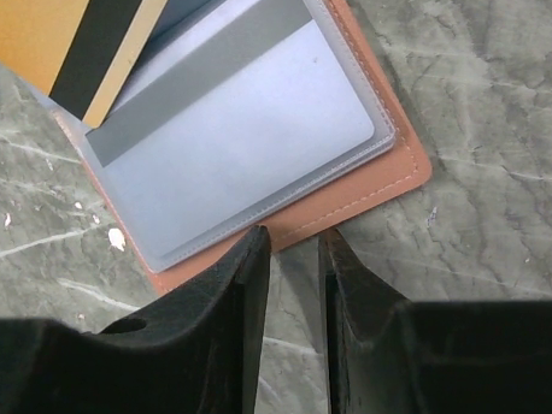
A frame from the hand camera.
real distance pixel (386,137) to pixel (415,284):
0.051 metres.
estimated depth of pixel (409,276):
0.149 metres.
pixel (65,71) depth from viewpoint:
0.147 metres.
